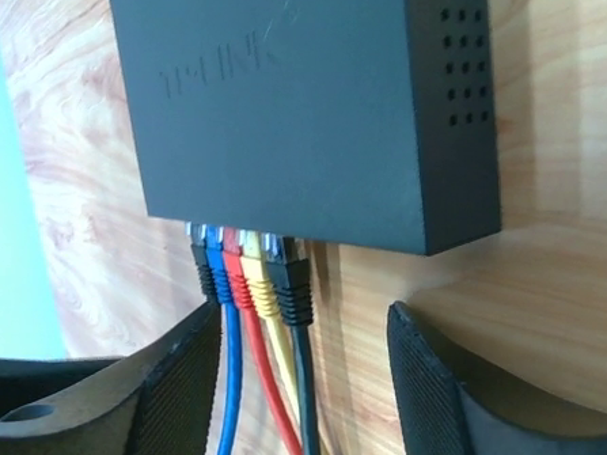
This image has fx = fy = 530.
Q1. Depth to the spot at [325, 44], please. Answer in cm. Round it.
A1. approx. 11 centimetres

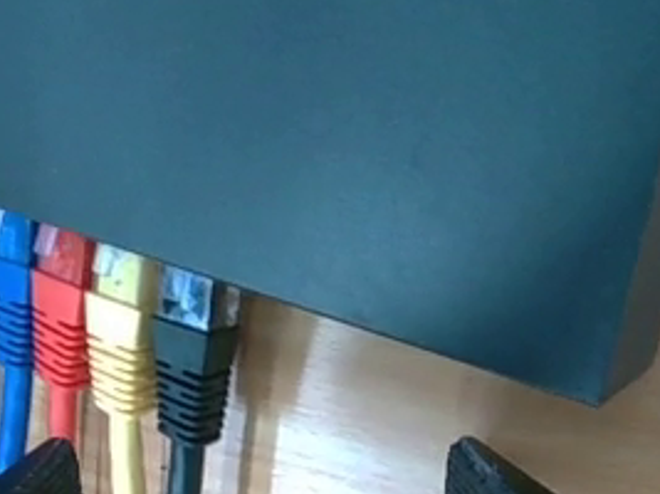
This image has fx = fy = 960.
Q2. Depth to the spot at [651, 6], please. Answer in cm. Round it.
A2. approx. 11 centimetres

